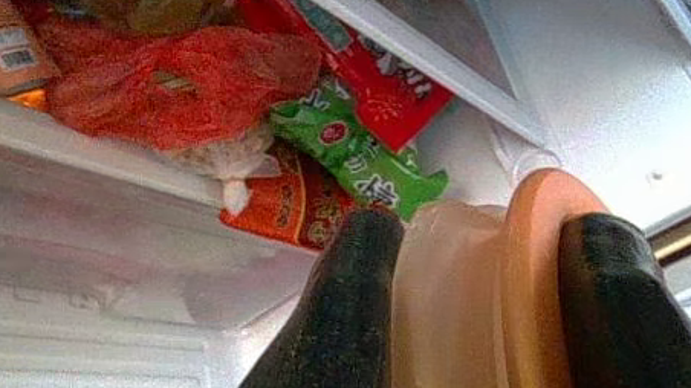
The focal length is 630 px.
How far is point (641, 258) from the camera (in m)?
0.080
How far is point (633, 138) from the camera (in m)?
0.552
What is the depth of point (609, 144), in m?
0.563
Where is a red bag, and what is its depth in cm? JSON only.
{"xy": [179, 92], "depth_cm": 44.8}
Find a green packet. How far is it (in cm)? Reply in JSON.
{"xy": [318, 122], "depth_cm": 51.6}
